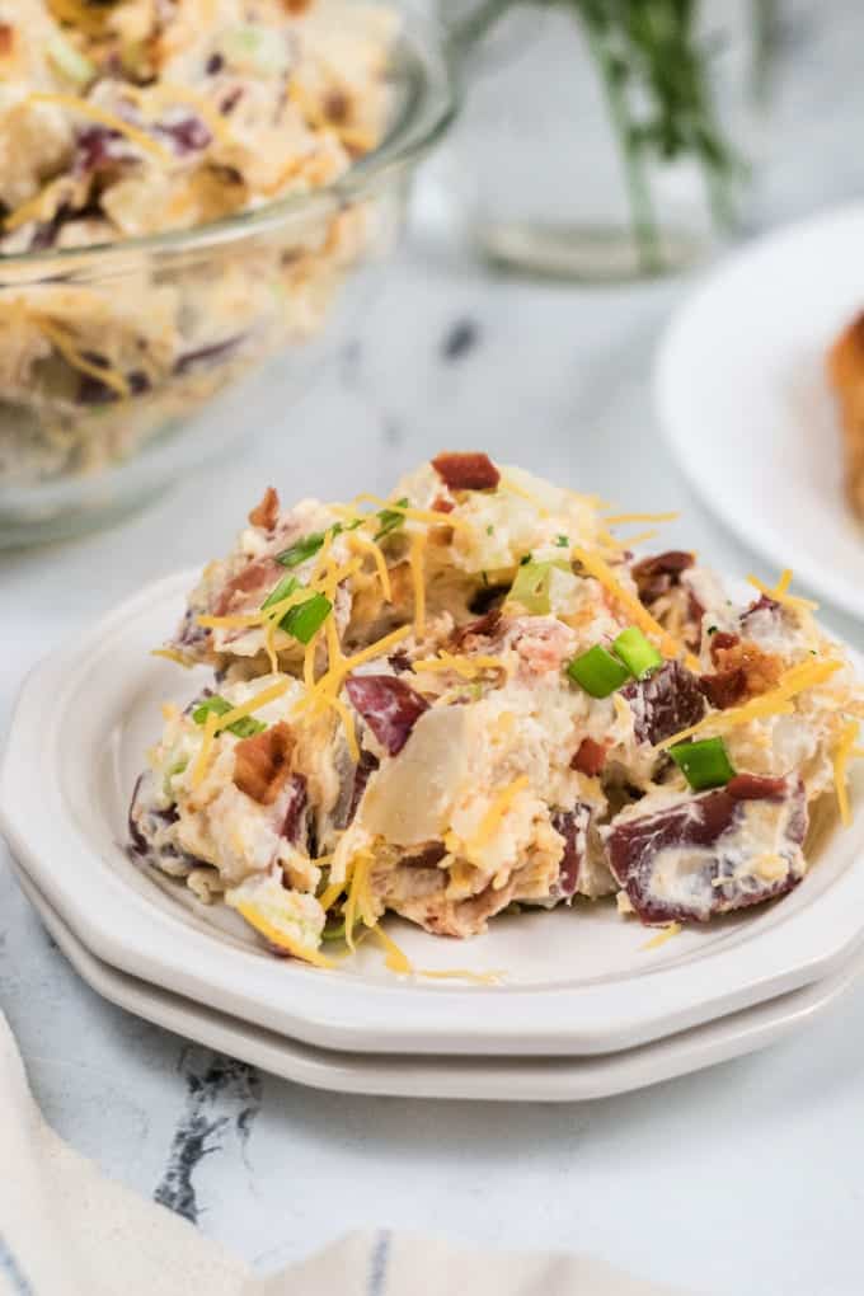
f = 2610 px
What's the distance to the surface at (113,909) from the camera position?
Approximately 45.5 cm
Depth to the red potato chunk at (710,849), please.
Approximately 46.7 cm
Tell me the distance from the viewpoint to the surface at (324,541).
Approximately 48.7 cm
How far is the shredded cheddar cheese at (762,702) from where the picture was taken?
Approximately 47.0 cm
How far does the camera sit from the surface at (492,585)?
Approximately 50.2 cm
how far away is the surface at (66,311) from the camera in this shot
Approximately 59.3 cm
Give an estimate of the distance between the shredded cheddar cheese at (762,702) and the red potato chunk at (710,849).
Approximately 2.8 cm
